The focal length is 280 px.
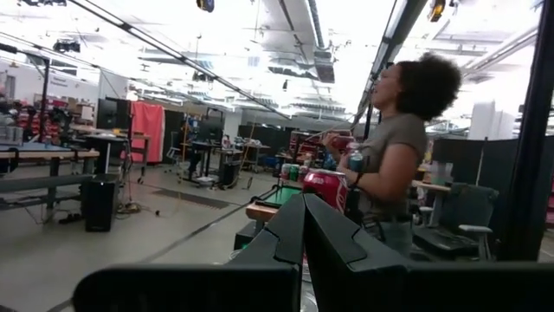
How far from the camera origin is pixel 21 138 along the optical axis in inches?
116.41

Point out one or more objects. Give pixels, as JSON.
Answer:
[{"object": "person", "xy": [394, 147]}]

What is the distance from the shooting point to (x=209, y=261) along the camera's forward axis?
286.0 cm

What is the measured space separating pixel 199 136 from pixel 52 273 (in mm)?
4202

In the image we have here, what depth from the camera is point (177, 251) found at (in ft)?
9.71

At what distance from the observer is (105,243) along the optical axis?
2.94m

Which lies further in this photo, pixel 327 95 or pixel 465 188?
pixel 327 95

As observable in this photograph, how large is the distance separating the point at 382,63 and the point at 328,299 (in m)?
3.24

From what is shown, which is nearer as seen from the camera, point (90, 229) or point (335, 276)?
point (335, 276)

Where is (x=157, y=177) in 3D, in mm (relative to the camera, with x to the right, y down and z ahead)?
(-2696, 418, 6194)

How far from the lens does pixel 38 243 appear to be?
106.83 inches

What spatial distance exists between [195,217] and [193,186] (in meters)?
1.84

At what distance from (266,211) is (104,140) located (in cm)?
318.9

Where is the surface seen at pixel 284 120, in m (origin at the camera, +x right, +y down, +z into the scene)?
(0.124, -0.852, 6.259)

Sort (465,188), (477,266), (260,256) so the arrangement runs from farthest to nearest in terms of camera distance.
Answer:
(465,188) → (260,256) → (477,266)

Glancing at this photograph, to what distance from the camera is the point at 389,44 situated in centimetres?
258.0

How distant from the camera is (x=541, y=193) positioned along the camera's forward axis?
60.6 cm

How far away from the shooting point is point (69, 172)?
350.7cm
